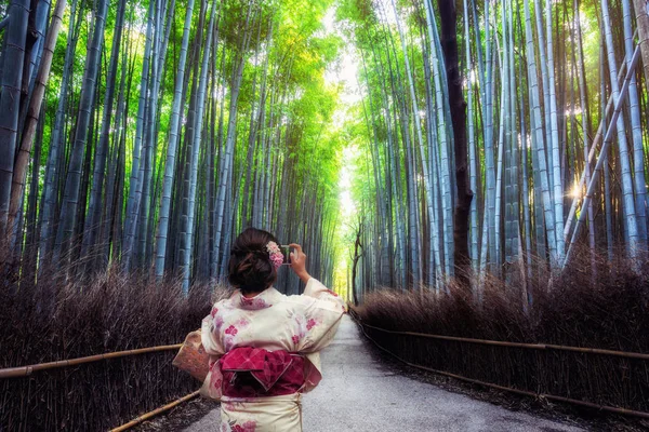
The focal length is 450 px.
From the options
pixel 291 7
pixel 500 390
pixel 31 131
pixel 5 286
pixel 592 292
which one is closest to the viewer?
pixel 5 286

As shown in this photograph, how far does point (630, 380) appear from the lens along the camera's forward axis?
7.63ft

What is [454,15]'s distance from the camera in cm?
362

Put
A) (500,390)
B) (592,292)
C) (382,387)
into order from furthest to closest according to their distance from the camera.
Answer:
(382,387) → (500,390) → (592,292)

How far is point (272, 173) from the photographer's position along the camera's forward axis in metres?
8.82

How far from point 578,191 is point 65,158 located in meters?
5.60

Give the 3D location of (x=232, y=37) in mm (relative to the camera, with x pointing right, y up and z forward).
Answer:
(-1272, 2463, 6195)

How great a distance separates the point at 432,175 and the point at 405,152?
147 cm

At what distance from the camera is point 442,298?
4.08 metres

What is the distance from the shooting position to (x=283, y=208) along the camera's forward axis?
9.74 m

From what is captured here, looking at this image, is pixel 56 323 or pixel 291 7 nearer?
pixel 56 323

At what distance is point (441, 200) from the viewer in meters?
5.60

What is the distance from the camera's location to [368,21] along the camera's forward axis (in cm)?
667

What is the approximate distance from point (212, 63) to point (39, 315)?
4.19 metres

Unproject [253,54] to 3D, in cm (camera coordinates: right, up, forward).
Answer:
(-107, 244, 680)

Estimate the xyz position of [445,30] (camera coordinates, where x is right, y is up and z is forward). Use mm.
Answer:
(975, 1500, 3643)

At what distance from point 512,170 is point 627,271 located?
1.76 metres

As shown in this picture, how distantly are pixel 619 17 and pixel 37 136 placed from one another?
6124mm

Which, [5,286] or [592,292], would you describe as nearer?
[5,286]

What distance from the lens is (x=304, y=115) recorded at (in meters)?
9.30

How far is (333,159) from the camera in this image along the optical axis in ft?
38.1

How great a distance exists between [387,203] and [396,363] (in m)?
3.83
